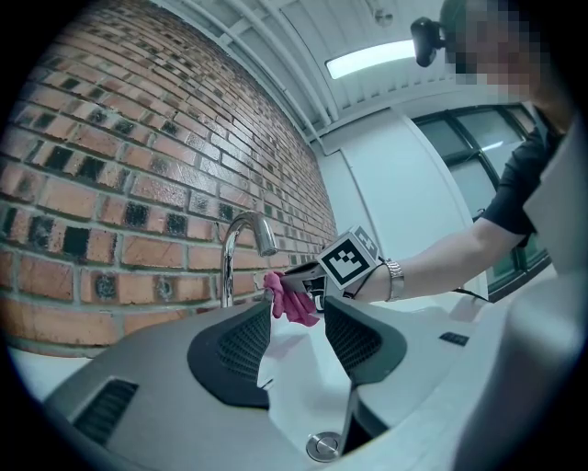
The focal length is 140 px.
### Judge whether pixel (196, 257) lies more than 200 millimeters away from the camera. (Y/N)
Y

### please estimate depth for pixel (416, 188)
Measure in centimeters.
Roughly 115.0 centimeters from the viewpoint.

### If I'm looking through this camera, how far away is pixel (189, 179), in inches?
10.5 inches, roughly.

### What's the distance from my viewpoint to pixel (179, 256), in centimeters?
I'd say 21.8 centimeters.

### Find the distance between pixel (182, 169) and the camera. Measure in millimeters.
It's about 252 millimeters away.

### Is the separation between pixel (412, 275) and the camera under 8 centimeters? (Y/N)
N

